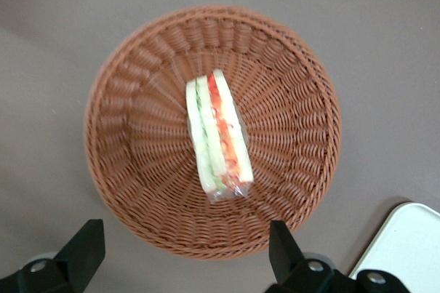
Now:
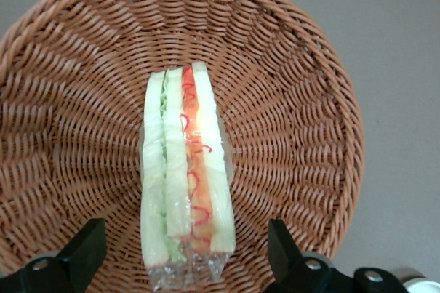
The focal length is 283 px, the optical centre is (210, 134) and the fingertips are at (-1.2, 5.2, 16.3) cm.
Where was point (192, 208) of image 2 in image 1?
[226, 160]
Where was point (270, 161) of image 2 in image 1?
[277, 129]
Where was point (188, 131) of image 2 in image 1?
[217, 117]
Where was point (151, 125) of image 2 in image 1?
[193, 117]
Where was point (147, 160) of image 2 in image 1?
[195, 138]
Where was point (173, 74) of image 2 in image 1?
[201, 81]
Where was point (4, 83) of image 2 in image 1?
[100, 105]
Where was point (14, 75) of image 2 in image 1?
[104, 98]
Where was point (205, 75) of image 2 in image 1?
[223, 79]
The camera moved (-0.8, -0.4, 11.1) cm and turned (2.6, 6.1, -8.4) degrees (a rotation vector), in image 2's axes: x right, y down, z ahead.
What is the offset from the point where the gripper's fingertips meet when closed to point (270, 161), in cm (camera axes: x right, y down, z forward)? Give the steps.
Match in image 1: (277, 129)
Lens distortion: small
Without the rotation = (277, 129) rotated by (-2.6, -6.1, 8.4) degrees = (245, 149)
Shift in x = 245 - 270 = -25 px
Pixels from centre = 245 - 210 = 35 px
Depth = (focal length * move right - pixels from centre * move ahead) / shift = (283 * (-0.8) - 35 * 11.1) / (-25) = (-226.4 - 388.5) / (-25) = -614.9 / (-25) = 24.6 cm
Right of the camera = (x - centre x) * depth / focal length = (270 - 210) * 24.6 / 283 = 5.2 cm
Down from the camera = (y - centre y) * depth / focal length = (161 - 134) * 24.6 / 283 = 2.3 cm
From the fingertips = (right, down, depth) - fingertips = (5.2, 2.3, 24.6) - (-1.2, 5.2, 16.3) = (6.4, -2.9, 8.3) cm
Would the fingertips close on that exact spot? no
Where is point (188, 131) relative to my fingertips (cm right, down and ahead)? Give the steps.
Match in image 1: (217, 117)
Lens distortion: small
Without the rotation = (217, 117) rotated by (-2.6, -6.1, 8.4) degrees = (188, 129)
Shift in y = 129 - 131 = -2 px, too small to triangulate
Depth ~ 16.1 cm
Right of the camera = (x - centre x) * depth / focal length = (188 - 210) * 16.1 / 283 = -1.3 cm
Down from the camera = (y - centre y) * depth / focal length = (131 - 134) * 16.1 / 283 = -0.2 cm
From the fingertips = (right, down, depth) - fingertips = (-1.3, -0.2, 16.1) - (-1.2, 5.2, 16.3) = (-0.1, -5.4, -0.2) cm
Would the fingertips close on that exact spot? no
